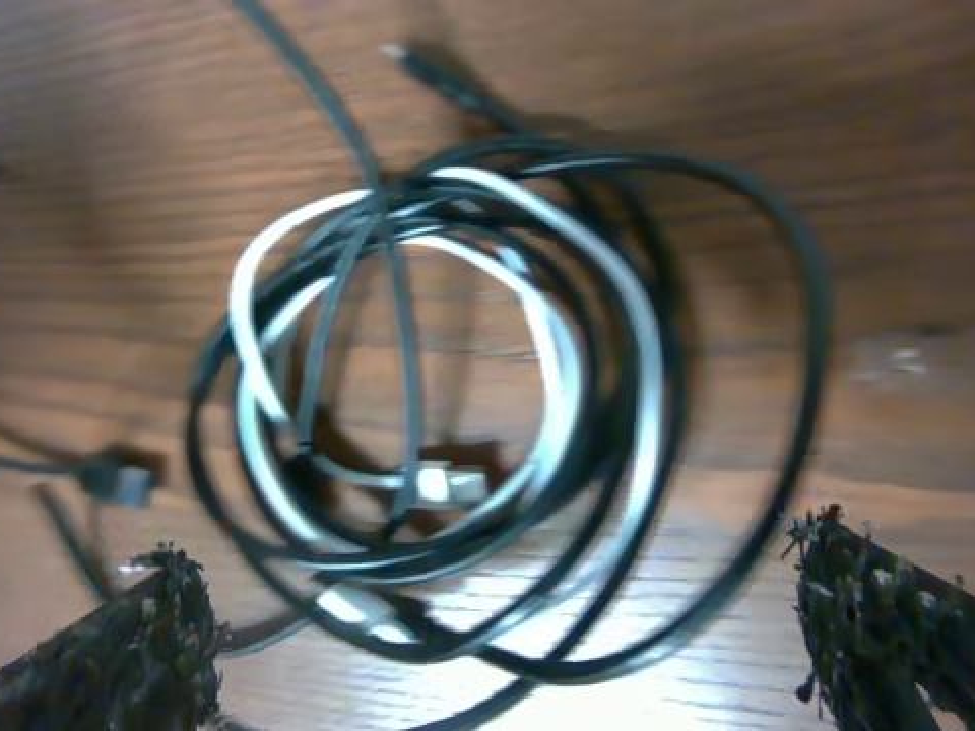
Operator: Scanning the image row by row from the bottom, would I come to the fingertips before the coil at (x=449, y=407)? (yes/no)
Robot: yes
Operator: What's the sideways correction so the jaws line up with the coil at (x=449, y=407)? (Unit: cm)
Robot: 1.1 centimeters left
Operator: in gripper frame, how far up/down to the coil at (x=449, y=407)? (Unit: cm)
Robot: 2.1 centimeters down
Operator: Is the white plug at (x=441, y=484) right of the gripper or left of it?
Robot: left
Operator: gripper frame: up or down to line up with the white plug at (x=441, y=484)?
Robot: down
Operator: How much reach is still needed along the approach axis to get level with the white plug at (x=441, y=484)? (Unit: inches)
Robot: roughly 3.3 inches
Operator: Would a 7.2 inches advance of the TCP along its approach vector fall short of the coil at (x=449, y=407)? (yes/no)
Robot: no
